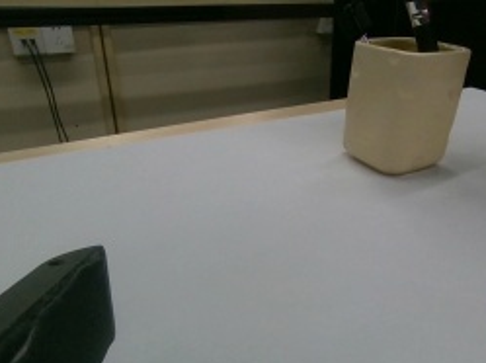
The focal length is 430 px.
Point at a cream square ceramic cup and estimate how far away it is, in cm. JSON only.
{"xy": [406, 82], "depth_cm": 34.6}
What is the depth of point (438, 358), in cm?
21.4
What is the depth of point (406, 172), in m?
0.403
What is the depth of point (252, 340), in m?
0.220
